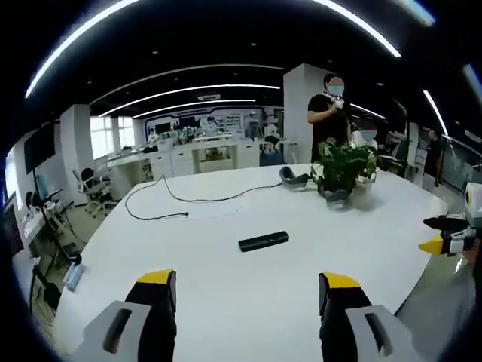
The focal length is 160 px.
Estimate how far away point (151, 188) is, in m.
0.887
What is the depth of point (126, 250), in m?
0.393
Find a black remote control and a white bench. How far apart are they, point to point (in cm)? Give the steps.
Black remote control: pixel (264, 242), depth ~ 44.8 cm
White bench: pixel (226, 294), depth ~ 30.0 cm
Difference across the image ~ 12.6 cm
Depth difference = 44.8 - 30.0 = 14.8 cm
Straight-line distance = sqrt(difference across the image**2 + depth difference**2) = sqrt(12.6**2 + 14.8**2) = 19.4 cm
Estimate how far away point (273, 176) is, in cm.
98.6
